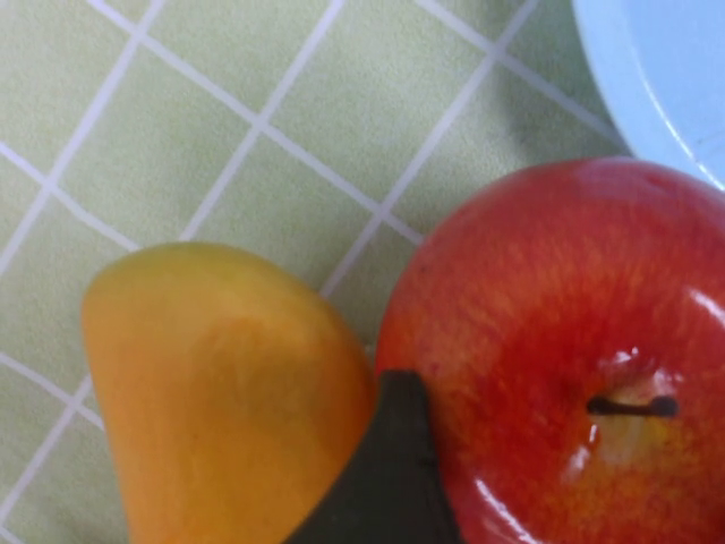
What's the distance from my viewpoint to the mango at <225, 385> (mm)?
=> 144
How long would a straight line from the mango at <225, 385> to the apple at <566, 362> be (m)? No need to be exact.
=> 0.08
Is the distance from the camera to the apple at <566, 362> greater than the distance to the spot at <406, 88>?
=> No
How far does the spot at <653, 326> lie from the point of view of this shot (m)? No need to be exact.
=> 0.09
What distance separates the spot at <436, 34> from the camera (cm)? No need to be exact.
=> 17
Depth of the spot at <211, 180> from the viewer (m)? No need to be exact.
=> 0.19
